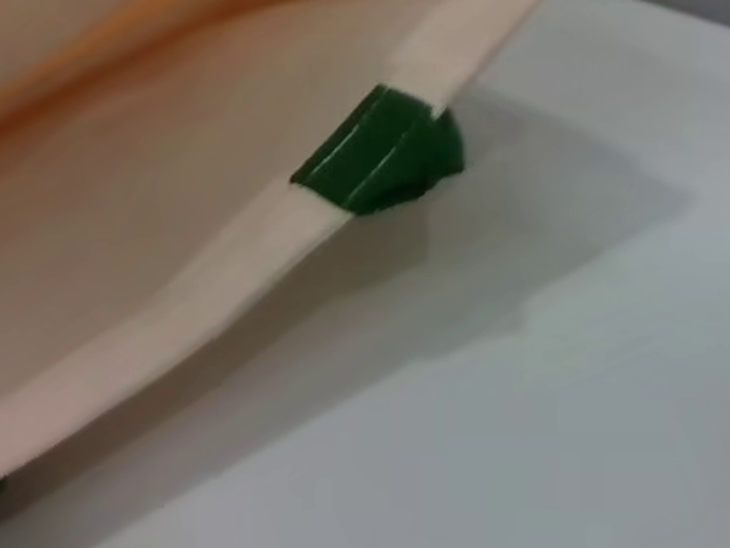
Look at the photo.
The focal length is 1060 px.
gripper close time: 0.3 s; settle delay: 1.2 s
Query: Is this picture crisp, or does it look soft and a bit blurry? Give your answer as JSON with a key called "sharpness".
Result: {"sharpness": "soft and a bit blurry"}
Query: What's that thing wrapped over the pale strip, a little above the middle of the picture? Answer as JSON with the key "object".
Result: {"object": "a shiny green band or clip-like piece"}
Query: Estimate the camera's range to the surface at (512, 454).
Result: About 24.3 cm.
Query: Find the depth of the surface at (254, 394).
Result: The surface at (254, 394) sits about 27.2 cm away.
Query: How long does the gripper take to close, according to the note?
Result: The gripper close time is 0.3 s.
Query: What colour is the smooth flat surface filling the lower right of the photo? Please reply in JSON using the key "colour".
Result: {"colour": "pale grey or white"}
Query: Which of the surface at (629, 151) and the surface at (564, 417) is at the front, depth-wise?
Result: It looks like the surface at (564, 417) is nearer.
Query: The white table near (608, 447) — depth?
Result: The white table near (608, 447) sits about 24.1 cm away.
